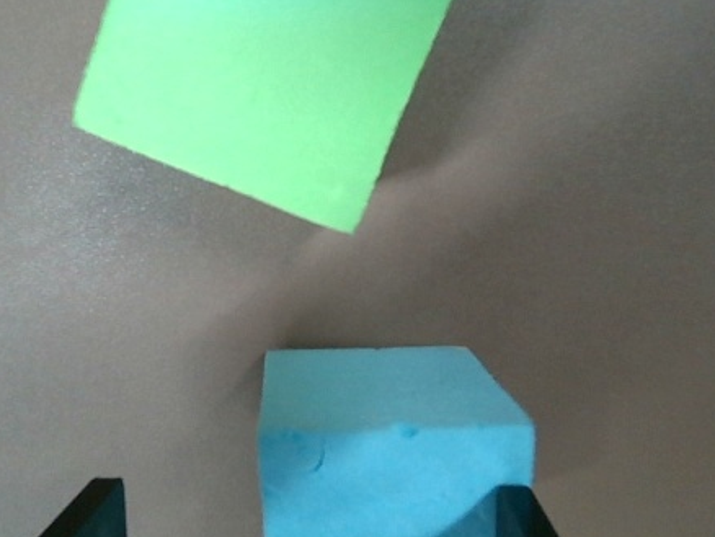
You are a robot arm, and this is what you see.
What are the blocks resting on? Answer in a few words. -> A plain grey-brown surface
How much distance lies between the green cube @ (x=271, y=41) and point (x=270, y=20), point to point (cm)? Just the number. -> 0.4
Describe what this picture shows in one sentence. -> A bright green block and a blue block sit on a plain grey-brown surface, with the dark tips of a gripper at the bottom edge.
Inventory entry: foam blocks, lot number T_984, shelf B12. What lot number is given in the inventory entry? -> The lot number is T_984.
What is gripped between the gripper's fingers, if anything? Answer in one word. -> Nothing
